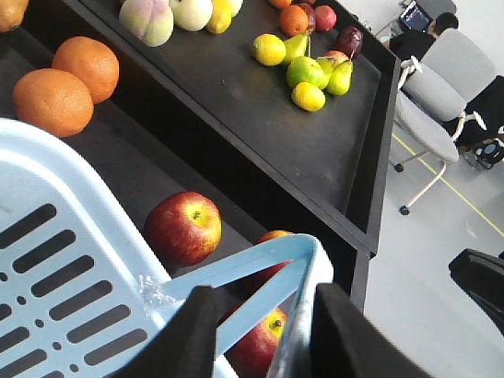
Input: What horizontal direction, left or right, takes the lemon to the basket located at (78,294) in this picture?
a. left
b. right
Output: a.
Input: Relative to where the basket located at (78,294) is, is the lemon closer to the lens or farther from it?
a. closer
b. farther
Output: b.
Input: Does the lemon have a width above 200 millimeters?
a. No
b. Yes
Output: a.
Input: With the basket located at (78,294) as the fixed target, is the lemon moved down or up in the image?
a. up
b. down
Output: b.
